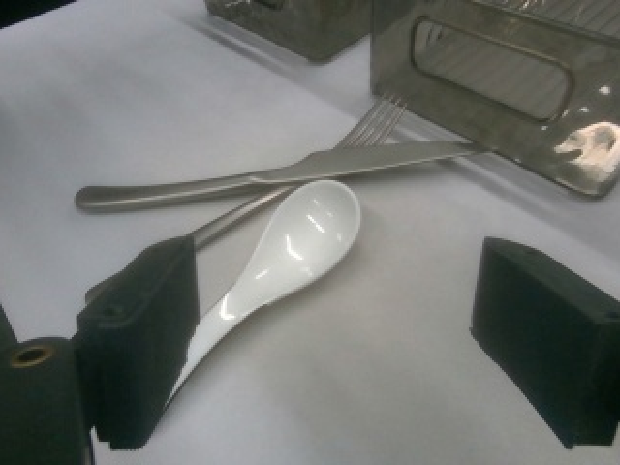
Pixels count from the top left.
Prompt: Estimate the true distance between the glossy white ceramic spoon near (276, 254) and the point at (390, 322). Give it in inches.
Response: 2.4 inches

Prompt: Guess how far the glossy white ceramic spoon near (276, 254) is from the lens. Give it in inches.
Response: 7.8 inches

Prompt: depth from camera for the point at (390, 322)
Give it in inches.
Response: 7.1 inches

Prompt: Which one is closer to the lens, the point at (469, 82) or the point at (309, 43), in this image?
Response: The point at (469, 82)

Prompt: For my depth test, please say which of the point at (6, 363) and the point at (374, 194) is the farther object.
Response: The point at (374, 194)

